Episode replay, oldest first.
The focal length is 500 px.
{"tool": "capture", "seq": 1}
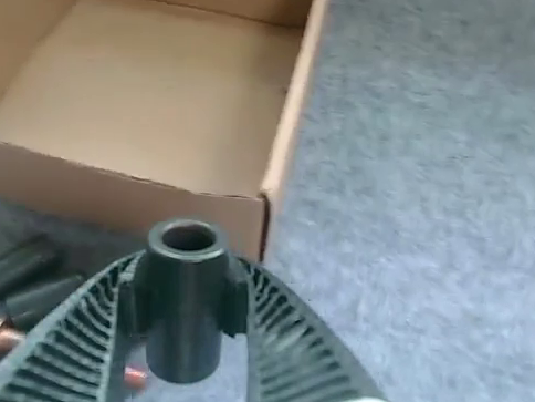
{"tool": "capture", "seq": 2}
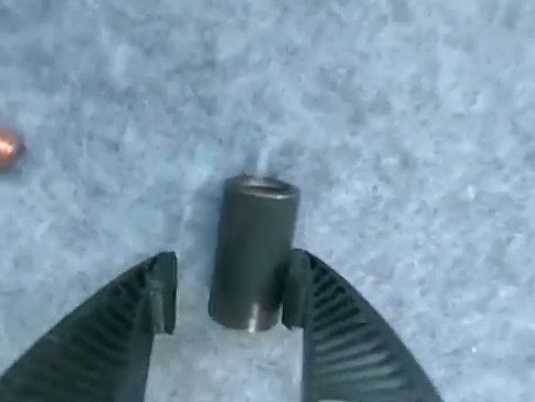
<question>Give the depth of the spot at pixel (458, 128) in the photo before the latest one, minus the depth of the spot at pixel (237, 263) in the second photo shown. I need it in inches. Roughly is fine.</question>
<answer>7</answer>
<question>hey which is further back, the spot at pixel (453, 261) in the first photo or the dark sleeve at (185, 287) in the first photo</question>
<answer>spot at pixel (453, 261) in the first photo</answer>
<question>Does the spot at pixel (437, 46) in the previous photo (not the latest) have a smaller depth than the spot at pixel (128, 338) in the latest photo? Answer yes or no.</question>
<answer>no</answer>
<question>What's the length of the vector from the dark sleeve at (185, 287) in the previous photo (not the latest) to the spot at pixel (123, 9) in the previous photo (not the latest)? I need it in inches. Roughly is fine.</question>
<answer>12</answer>
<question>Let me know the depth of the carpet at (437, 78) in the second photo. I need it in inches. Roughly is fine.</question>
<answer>5</answer>
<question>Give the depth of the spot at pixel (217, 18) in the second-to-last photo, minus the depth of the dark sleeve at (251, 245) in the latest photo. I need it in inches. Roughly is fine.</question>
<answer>9</answer>
